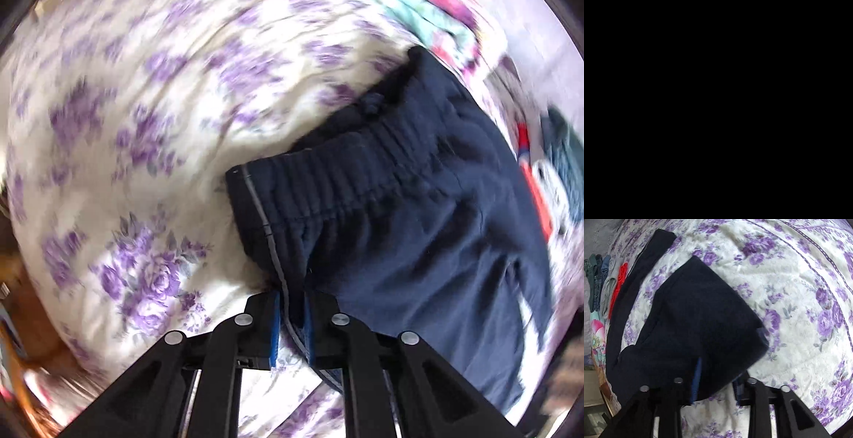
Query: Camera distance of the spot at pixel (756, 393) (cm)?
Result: 6.3 cm
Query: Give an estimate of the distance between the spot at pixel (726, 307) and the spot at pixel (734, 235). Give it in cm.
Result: 10.1 cm
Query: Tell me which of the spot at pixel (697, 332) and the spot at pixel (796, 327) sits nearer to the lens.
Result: The spot at pixel (796, 327)
